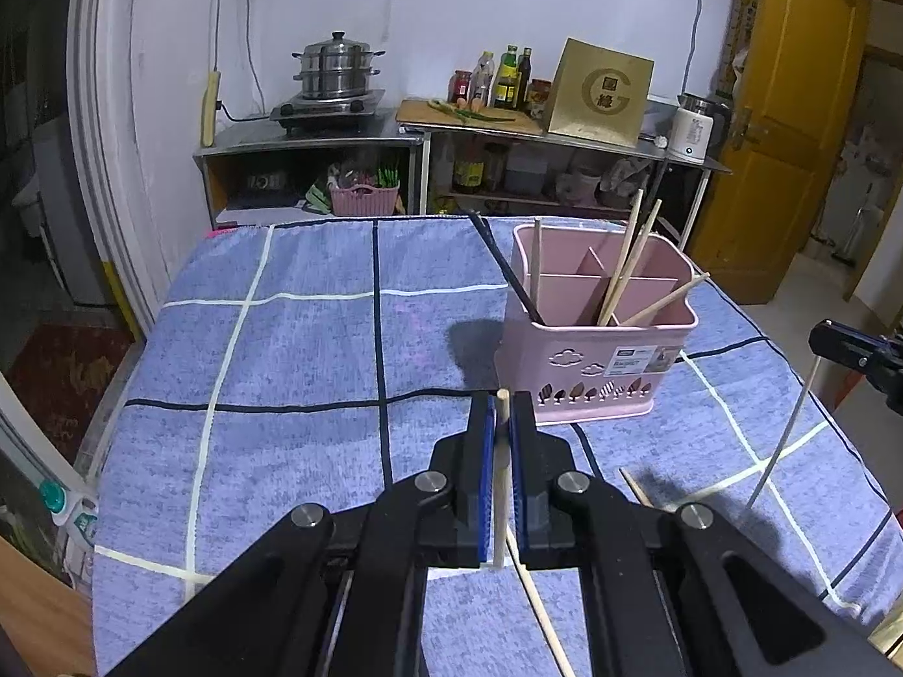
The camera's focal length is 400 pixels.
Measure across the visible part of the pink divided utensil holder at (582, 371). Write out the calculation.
Actual size ≈ 16.9 cm
Opposite edges: (593, 419), (600, 230)
Size in the image = √((600 − 593)² + (419 − 230)²) = 189 px
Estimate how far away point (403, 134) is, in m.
1.057
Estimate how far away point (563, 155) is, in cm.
158.1
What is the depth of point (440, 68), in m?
1.345
